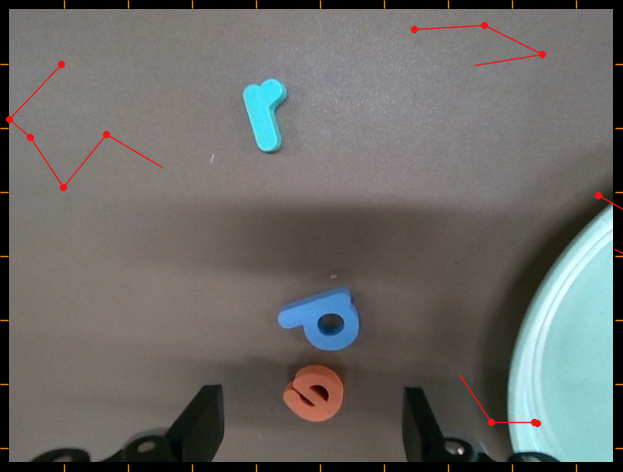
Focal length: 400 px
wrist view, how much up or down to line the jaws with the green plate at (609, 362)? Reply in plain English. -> Offset is 13 millimetres up.
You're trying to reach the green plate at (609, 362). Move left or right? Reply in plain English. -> right
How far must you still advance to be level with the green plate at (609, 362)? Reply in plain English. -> About 11 millimetres, forward only.
